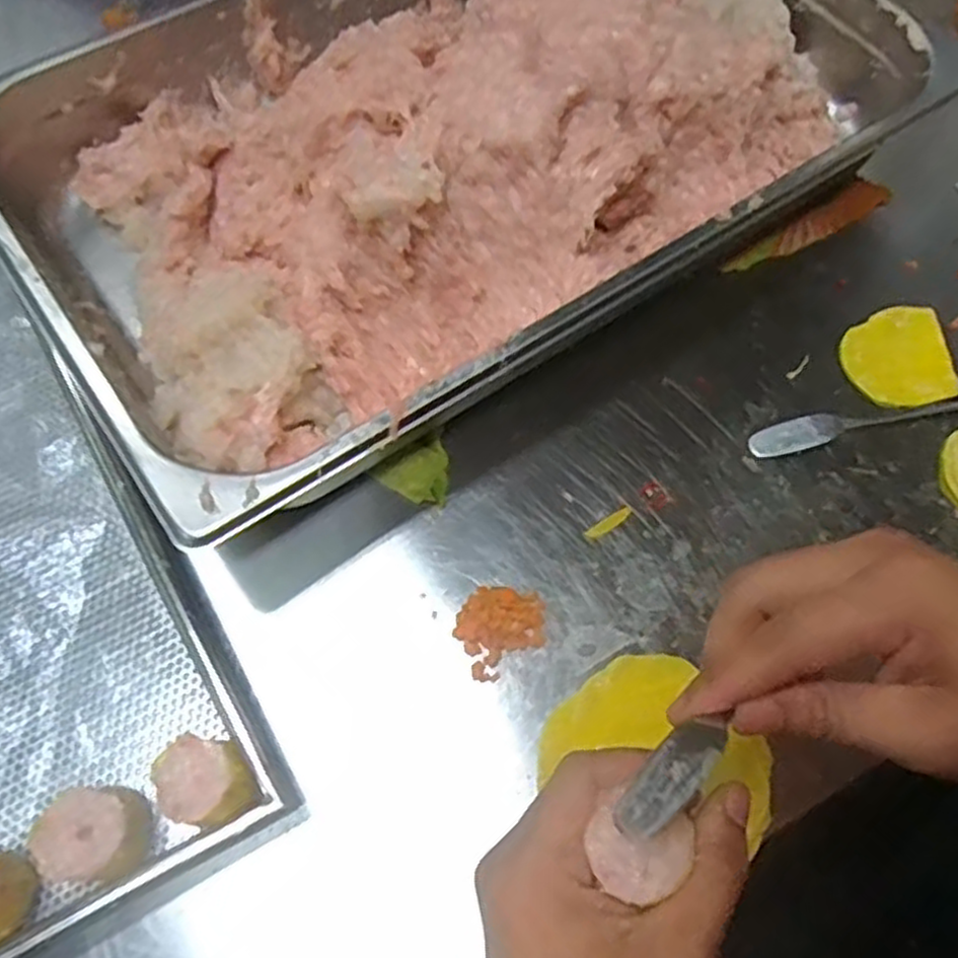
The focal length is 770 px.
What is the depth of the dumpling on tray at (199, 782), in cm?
34.8
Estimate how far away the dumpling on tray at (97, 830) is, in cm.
33.7
